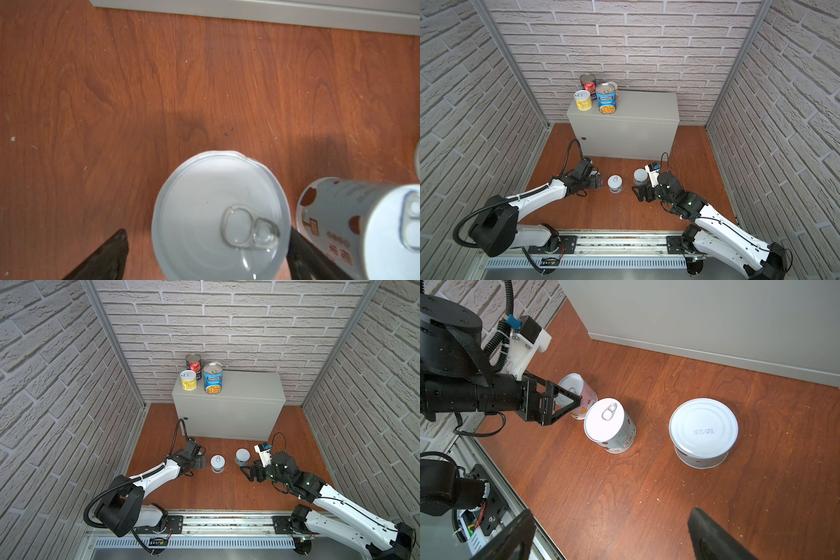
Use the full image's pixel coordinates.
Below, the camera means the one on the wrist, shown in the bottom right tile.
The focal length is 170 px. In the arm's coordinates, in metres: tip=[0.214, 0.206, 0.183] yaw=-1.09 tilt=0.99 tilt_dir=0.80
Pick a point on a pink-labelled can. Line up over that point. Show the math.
Pink-labelled can: pixel (588, 398)
Spot straight below the gripper: (662, 512)
Gap right in the image ≈ -0.116 m
Gap up in the image ≈ 0.196 m
Image right, in the arm's axes = (cos(yaw), sin(yaw)) = (cos(-1.09), sin(-1.09)) = (0.462, -0.887)
Image up, in the arm's axes = (-sin(yaw), cos(yaw)) = (0.887, 0.462)
Move = gap right * image right + gap up * image up = -0.116 * (0.462, -0.887) + 0.196 * (0.887, 0.462) = (0.120, 0.193) m
New position = tip + move = (0.214, 0.206) + (0.120, 0.193) = (0.334, 0.399) m
Distance to move = sqrt(0.120^2 + 0.193^2) = 0.227 m
Lined up already (within 0.02 m)? 0.227 >= 0.02, so no
